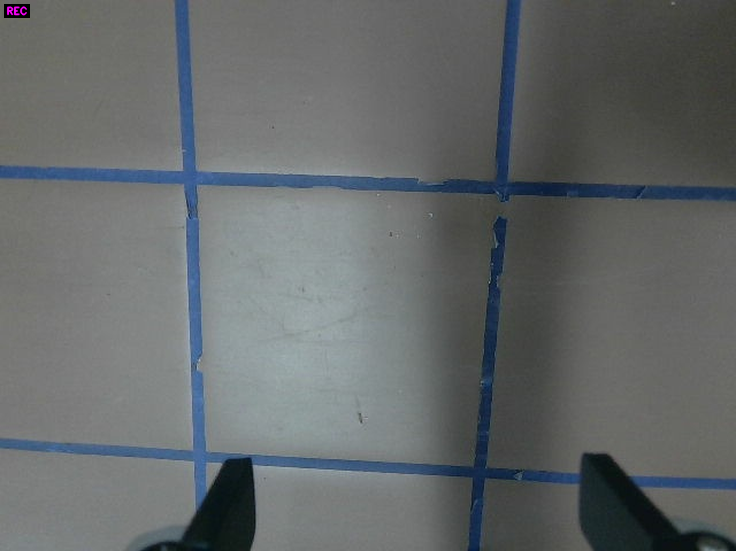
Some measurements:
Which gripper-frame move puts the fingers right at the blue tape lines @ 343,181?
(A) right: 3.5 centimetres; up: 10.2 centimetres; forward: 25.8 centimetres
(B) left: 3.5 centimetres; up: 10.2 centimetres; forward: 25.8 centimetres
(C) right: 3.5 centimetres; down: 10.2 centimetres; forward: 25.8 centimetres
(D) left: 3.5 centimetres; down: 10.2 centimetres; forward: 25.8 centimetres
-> (B) left: 3.5 centimetres; up: 10.2 centimetres; forward: 25.8 centimetres
